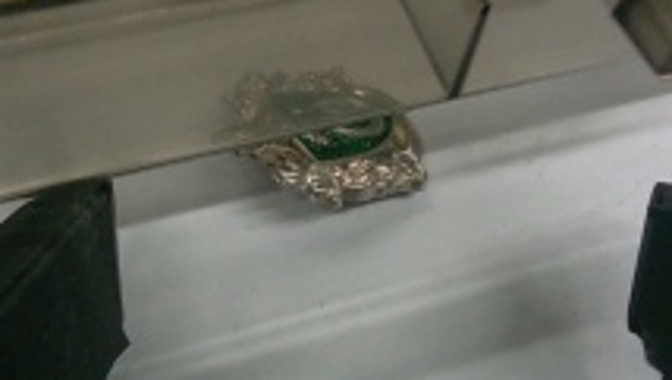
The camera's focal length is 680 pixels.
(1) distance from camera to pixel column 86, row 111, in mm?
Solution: Approximately 74 millimeters.
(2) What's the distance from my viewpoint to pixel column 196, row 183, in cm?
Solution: The depth is 12.4 centimeters.
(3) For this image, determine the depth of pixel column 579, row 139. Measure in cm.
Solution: Estimated at 13.4 centimeters.
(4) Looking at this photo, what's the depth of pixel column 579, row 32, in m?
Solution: Estimated at 0.091 meters.
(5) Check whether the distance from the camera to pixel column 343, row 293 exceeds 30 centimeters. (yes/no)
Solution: No.
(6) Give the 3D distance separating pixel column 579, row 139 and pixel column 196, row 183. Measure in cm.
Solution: ~7.4 centimeters
